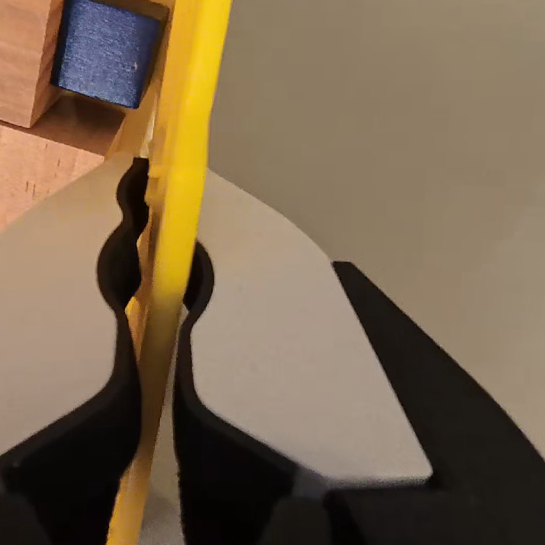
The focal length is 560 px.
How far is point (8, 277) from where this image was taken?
84 mm

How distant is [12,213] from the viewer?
14.3cm

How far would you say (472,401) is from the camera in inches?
3.18

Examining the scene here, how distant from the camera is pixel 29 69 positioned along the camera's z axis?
124mm

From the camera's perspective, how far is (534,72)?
190 millimetres

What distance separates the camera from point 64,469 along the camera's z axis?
67 mm

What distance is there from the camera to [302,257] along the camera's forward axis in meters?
0.099

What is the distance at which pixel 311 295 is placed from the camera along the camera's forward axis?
92 mm
